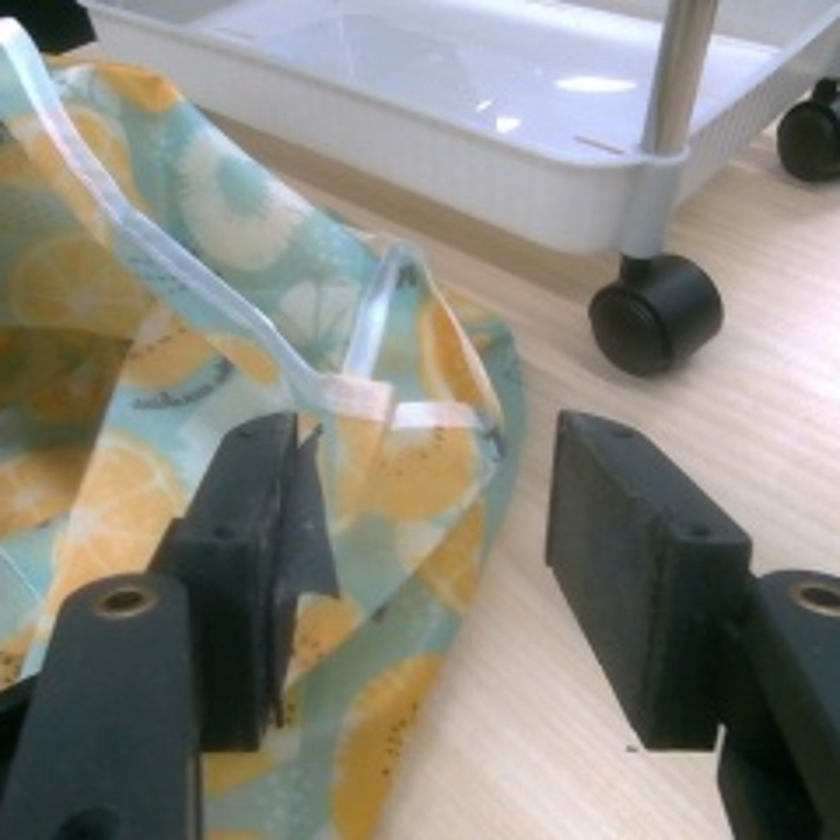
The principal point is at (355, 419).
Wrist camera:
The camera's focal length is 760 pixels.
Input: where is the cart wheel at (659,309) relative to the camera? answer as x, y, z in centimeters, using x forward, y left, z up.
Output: 24.1, -9.6, 3.5
